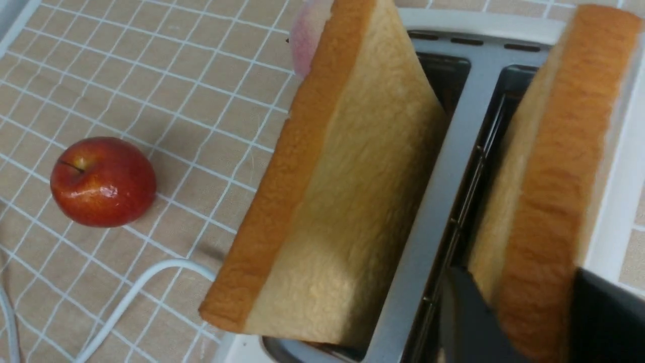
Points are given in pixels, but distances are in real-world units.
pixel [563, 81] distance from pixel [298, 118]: 74 mm.
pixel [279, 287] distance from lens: 134 mm.
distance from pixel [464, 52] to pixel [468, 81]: 14 mm.
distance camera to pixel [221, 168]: 429 mm.
